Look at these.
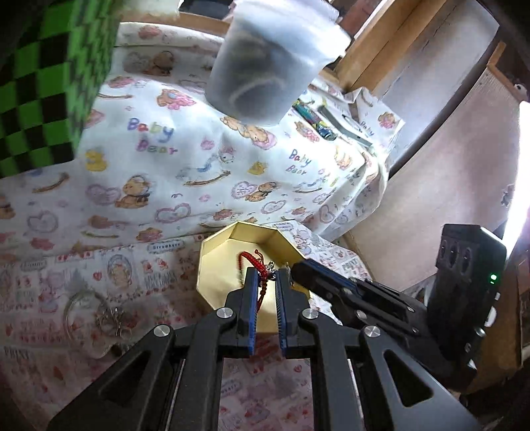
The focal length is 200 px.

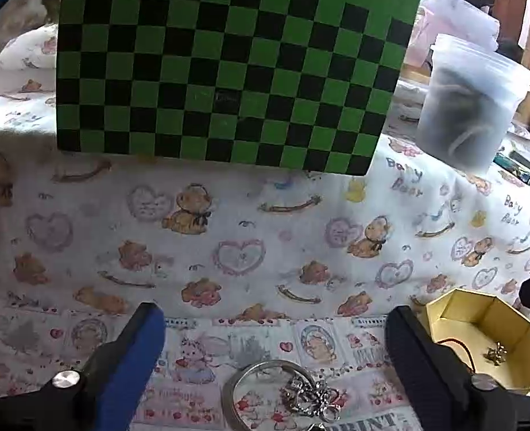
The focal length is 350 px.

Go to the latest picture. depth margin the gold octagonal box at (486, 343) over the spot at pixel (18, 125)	103 mm
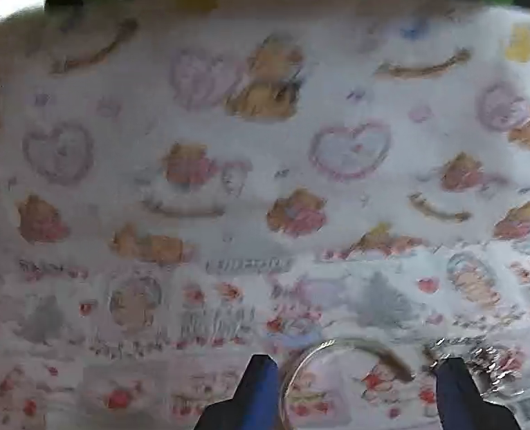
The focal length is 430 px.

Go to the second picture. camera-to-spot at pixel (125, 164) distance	190 mm
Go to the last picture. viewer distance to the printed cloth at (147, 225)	204 mm
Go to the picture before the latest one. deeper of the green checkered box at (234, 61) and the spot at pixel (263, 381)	the spot at pixel (263, 381)
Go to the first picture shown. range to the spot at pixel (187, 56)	140 mm
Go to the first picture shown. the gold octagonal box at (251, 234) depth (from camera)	244 mm
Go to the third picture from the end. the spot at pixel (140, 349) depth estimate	52 mm
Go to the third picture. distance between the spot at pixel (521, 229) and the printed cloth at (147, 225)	211 mm
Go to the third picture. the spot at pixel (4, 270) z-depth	216 mm
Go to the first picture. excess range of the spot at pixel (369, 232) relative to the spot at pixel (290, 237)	68 mm
